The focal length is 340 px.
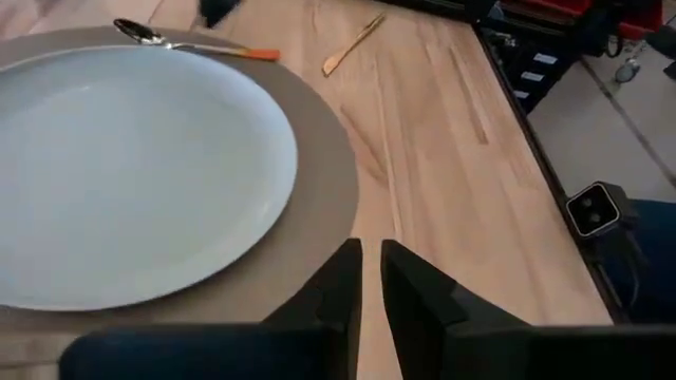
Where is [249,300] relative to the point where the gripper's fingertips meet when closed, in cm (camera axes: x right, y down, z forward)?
(-7.5, 5.6, 13.5)

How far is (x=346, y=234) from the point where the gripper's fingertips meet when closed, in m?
0.188

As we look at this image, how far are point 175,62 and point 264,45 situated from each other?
11.9 centimetres

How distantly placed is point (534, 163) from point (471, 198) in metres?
0.131

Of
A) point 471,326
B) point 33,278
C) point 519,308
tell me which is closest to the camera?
point 471,326

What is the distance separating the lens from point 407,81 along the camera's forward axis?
1.519 feet

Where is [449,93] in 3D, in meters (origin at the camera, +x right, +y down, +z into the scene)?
(0.150, -0.141, 0.471)

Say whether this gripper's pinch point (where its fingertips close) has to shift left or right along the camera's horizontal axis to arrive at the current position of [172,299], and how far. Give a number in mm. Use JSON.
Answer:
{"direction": "left", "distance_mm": 125}

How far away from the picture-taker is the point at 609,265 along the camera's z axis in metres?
0.344

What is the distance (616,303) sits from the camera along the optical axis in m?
0.323

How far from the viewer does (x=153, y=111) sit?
0.319m

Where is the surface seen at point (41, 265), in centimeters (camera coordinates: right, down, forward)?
(-19.3, 4.5, 21.8)

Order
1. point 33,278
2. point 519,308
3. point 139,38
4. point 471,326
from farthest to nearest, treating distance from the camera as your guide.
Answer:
1. point 139,38
2. point 519,308
3. point 33,278
4. point 471,326

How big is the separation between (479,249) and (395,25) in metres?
0.399

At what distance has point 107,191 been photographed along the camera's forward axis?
261 mm

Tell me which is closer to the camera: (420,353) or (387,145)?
(420,353)

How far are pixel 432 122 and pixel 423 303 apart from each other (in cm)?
38.4

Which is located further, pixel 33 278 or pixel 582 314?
pixel 582 314

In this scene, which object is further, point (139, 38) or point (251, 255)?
point (139, 38)

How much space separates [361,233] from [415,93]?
24.0 cm

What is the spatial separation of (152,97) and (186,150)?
77mm

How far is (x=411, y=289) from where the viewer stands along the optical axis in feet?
0.241

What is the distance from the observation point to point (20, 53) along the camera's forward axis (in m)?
0.326

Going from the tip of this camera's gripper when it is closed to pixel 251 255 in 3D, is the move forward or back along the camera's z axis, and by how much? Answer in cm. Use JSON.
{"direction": "forward", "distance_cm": 15.5}

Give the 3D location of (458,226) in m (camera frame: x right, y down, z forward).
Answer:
(0.115, 0.031, 0.334)

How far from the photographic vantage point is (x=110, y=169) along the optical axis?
27.2cm

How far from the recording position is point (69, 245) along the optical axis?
0.230 metres
